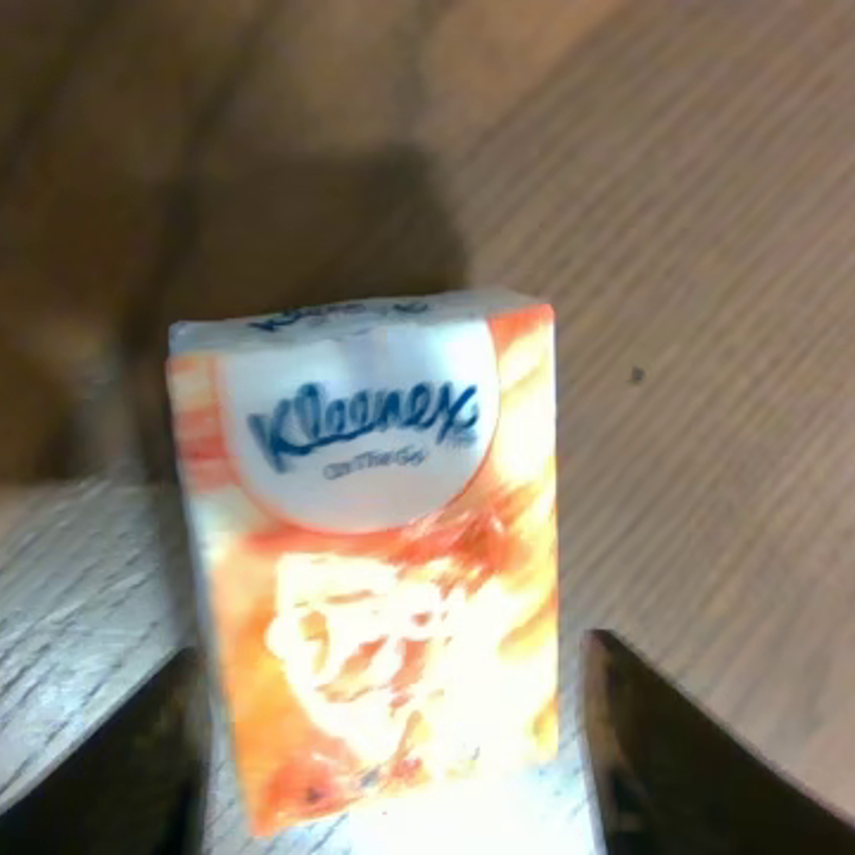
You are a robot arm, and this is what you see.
Check the distance from my fingertips to the wipes packet at (364,412). Report lengths in centimeters. Tell me briefly. Answer: About 3.6 cm straight-line.
